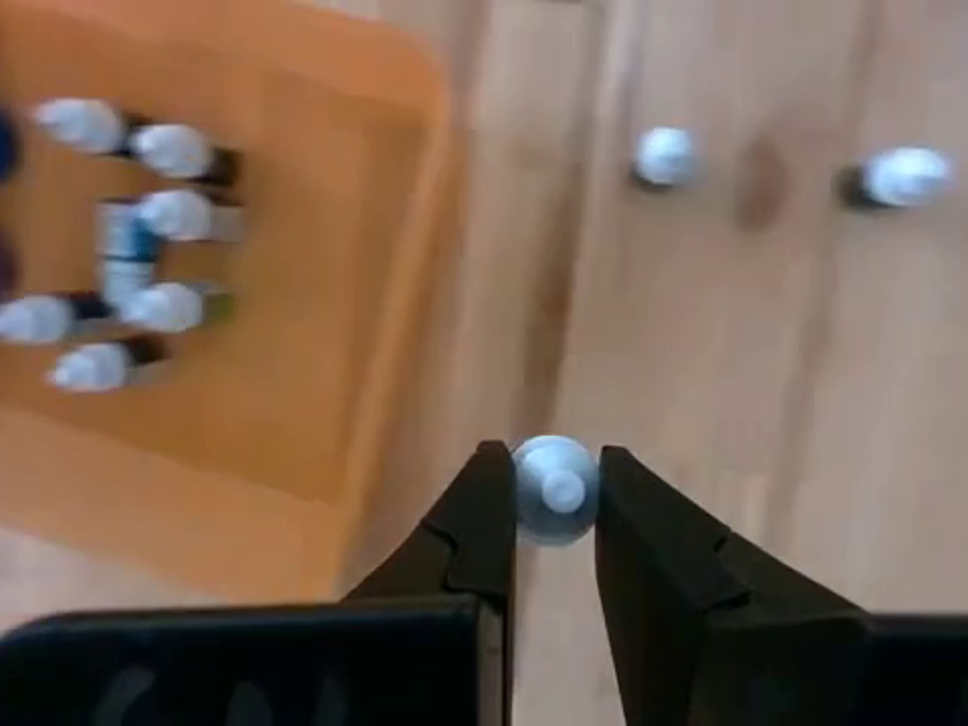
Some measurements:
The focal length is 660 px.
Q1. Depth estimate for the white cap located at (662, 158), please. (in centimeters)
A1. Its depth is about 21.0 centimeters.

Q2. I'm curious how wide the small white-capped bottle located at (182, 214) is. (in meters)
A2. The small white-capped bottle located at (182, 214): about 0.017 meters.

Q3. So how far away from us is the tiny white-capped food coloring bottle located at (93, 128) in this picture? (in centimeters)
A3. Roughly 22.0 centimeters from the viewpoint.

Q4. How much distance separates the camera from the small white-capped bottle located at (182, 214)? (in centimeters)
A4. That's 21.9 centimeters.

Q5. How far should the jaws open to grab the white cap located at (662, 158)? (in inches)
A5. Just about 0.7 inches.

